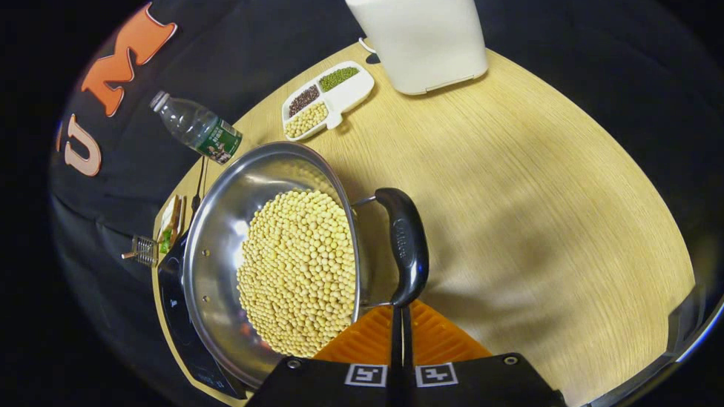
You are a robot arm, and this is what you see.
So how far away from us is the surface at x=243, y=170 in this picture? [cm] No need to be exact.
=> 27 centimeters
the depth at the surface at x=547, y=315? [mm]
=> 113 millimeters
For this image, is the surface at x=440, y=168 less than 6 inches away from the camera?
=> no
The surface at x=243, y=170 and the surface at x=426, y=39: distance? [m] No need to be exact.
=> 0.26 meters
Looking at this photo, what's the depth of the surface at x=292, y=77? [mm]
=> 527 millimeters
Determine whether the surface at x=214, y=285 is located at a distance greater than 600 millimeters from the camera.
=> no
